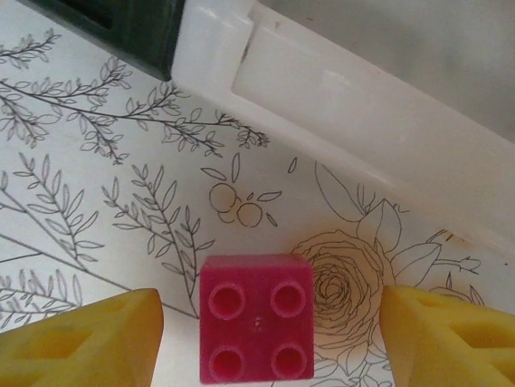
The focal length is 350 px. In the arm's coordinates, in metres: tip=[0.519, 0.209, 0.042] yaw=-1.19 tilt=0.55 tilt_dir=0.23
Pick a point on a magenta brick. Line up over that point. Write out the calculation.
Magenta brick: at (256, 330)
Going straight down, the gripper lands at: (271, 302)
Error right in the picture ~ -0.004 m
Error up in the picture ~ -0.008 m
Picture right, in the arm's axes = (cos(yaw), sin(yaw)) = (cos(-1.19), sin(-1.19)) = (0.372, -0.928)
Picture up, in the arm's axes = (-sin(yaw), cos(yaw)) = (0.928, 0.372)
Move = error right * picture right + error up * picture up = -0.004 * (0.372, -0.928) + (-0.008) * (0.928, 0.372) = (-0.009, 0.001) m
Goal = tip + move = (0.519, 0.209) + (-0.009, 0.001) = (0.510, 0.210) m
Length of the move = sqrt((-0.009)**2 + 0.001**2) = 0.009 m
Lined up before moving (within 0.02 m)? 0.009 < 0.02, so yes
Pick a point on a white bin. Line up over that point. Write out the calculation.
White bin: at (383, 106)
Going straight down, the gripper lands at: (271, 302)
Error right in the picture ~ 0.024 m
Error up in the picture ~ 0.046 m
Picture right, in the arm's axes = (cos(yaw), sin(yaw)) = (cos(-1.19), sin(-1.19)) = (0.372, -0.928)
Picture up, in the arm's axes = (-sin(yaw), cos(yaw)) = (0.928, 0.372)
Move = error right * picture right + error up * picture up = 0.024 * (0.372, -0.928) + 0.046 * (0.928, 0.372) = (0.052, -0.005) m
Goal = tip + move = (0.519, 0.209) + (0.052, -0.005) = (0.571, 0.204) m
Length of the move = sqrt(0.052**2 + (-0.005)**2) = 0.052 m
Lined up before moving (within 0.02 m)? 0.052 >= 0.02, so no
